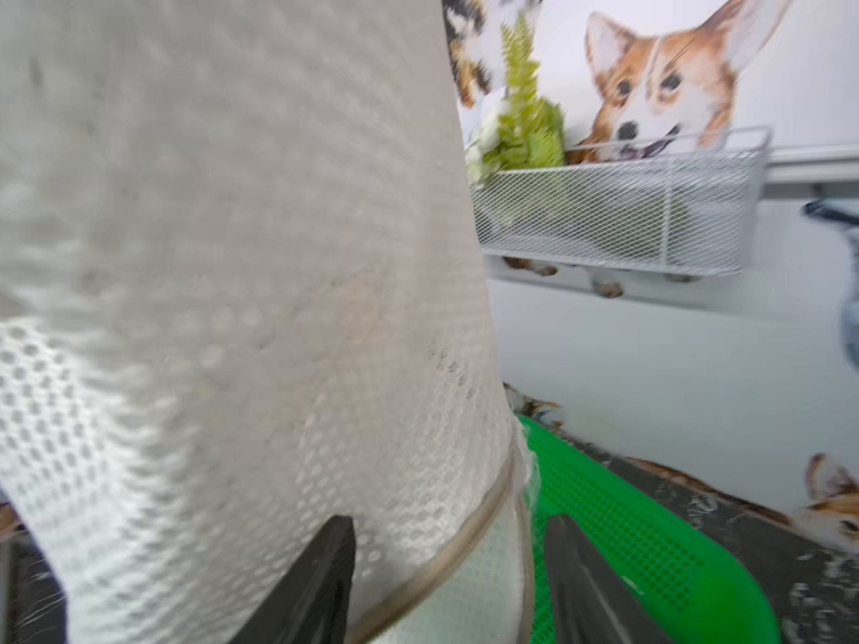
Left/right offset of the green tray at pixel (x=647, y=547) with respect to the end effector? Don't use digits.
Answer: right: twenty-two centimetres
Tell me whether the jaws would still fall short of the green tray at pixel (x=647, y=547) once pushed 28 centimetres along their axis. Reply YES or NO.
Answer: NO
